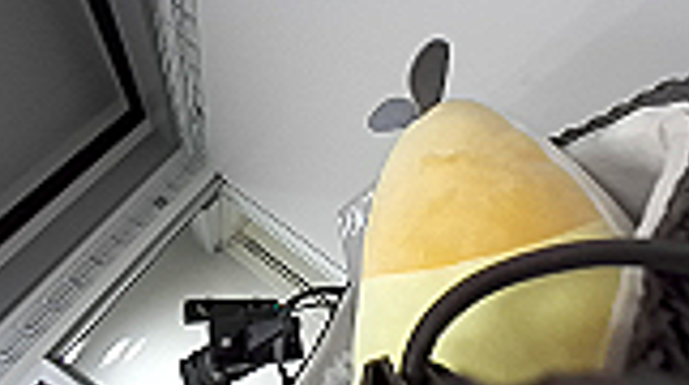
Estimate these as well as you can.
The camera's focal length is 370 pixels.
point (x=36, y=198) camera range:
1.357 metres
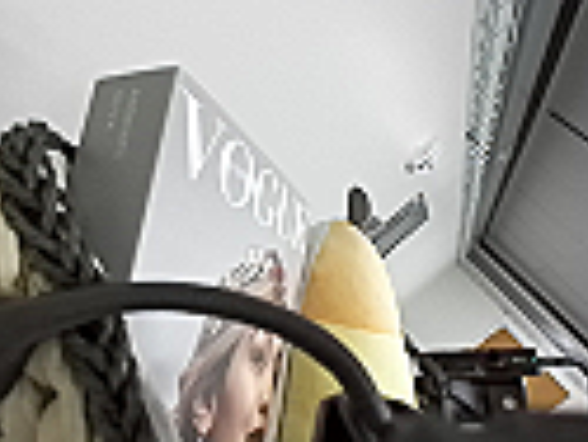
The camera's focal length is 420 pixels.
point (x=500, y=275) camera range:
3.550 metres
